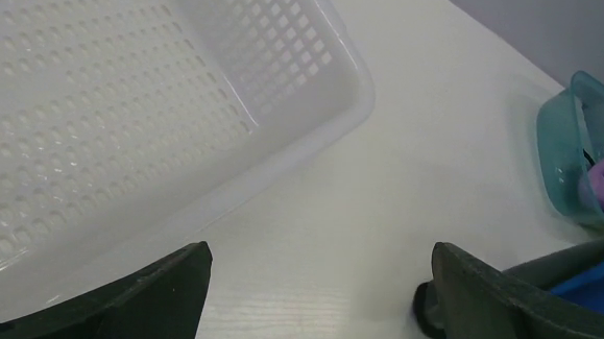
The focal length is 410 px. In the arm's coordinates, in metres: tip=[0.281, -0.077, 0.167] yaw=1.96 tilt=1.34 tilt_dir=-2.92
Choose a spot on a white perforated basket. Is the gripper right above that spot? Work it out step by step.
White perforated basket: pixel (172, 76)
Going straight down, the gripper lands at: (191, 306)
Error right in the picture ≈ -0.039 m
Error up in the picture ≈ 0.168 m
Picture right, in the arm's axes = (cos(yaw), sin(yaw)) = (cos(1.96), sin(1.96)) = (-0.379, 0.925)
Picture up, in the arm's axes = (-sin(yaw), cos(yaw)) = (-0.925, -0.379)
Move = error right * picture right + error up * picture up = -0.039 * (-0.379, 0.925) + 0.168 * (-0.925, -0.379) = (-0.141, -0.100) m
Target = tip + move = (0.281, -0.077) + (-0.141, -0.100) = (0.140, -0.177) m
Length of the move = sqrt((-0.141)^2 + (-0.100)^2) = 0.173 m
Lined up (within 0.02 m)? 0.173 >= 0.02, so no
